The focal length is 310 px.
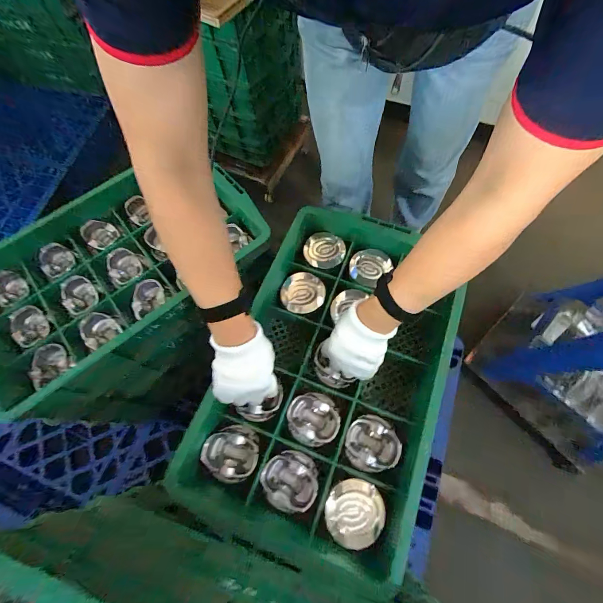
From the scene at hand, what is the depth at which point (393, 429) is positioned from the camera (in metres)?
0.488

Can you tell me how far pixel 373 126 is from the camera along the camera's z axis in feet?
1.918

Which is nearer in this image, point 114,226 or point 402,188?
point 114,226

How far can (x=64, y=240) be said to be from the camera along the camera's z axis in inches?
24.03

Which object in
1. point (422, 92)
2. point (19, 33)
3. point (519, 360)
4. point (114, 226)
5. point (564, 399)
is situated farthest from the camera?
point (519, 360)

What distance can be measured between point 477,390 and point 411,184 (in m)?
0.706

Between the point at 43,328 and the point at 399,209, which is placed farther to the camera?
the point at 399,209

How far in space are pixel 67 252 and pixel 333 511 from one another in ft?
2.136

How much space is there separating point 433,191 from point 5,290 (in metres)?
0.924

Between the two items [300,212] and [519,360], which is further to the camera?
[519,360]

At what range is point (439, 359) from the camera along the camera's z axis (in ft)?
1.529

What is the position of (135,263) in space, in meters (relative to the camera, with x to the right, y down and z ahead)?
(-0.322, -0.077, 0.618)

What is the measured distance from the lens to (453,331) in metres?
0.477

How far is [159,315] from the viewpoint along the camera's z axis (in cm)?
54.8

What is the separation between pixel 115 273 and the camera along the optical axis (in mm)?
597

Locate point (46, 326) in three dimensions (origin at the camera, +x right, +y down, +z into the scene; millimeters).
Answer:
(-453, 43, 578)

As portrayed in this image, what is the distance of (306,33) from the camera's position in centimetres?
47.5

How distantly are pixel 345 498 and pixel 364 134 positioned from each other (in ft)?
2.046

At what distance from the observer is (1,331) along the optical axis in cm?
55.0

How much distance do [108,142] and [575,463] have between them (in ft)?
4.252

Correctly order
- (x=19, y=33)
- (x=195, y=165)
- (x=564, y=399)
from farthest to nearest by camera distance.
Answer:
(x=564, y=399) > (x=19, y=33) > (x=195, y=165)

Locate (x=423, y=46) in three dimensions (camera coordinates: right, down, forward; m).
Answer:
(0.154, -0.318, 0.363)

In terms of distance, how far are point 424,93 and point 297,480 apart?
723 mm
